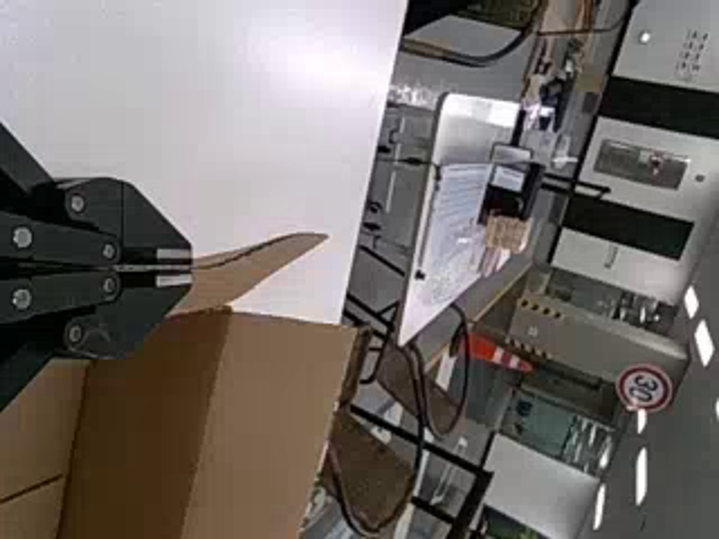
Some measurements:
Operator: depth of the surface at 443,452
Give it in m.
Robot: 2.22 meters
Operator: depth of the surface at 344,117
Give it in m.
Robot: 0.48 meters
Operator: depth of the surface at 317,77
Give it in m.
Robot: 0.42 meters
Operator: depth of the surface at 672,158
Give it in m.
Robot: 8.71 meters
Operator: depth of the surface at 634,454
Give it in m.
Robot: 8.22 meters
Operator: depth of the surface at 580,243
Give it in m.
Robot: 9.93 meters
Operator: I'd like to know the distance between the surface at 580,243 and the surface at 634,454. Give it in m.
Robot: 4.17 meters
